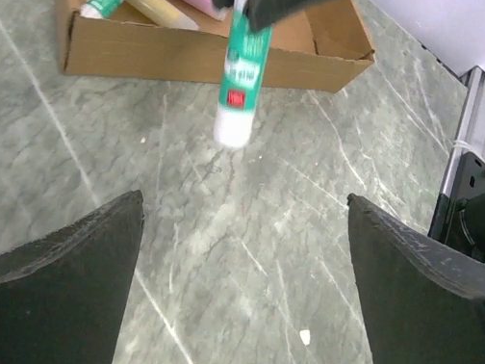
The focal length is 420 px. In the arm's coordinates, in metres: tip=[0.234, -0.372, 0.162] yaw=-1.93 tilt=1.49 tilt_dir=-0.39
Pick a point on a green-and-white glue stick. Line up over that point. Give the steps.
Green-and-white glue stick: pixel (240, 78)
Spot straight below the gripper: (149, 296)
Offset right in the picture: about -0.002 m
Offset up in the picture: about 0.065 m
Picture right, in the arm's axes = (cos(yaw), sin(yaw)) = (cos(-1.93), sin(-1.93)) = (-0.352, -0.936)
Picture up, in the arm's axes = (-sin(yaw), cos(yaw)) = (0.936, -0.352)
Move = offset right * picture right + offset up * picture up = -0.002 * (-0.352, -0.936) + 0.065 * (0.936, -0.352) = (0.062, -0.021) m
Target = tip + move = (0.234, -0.372) + (0.062, -0.021) = (0.296, -0.393) m
Distance to move = sqrt(0.062^2 + (-0.021)^2) = 0.065 m
Already lined up (within 0.02 m)? 0.065 >= 0.02, so no
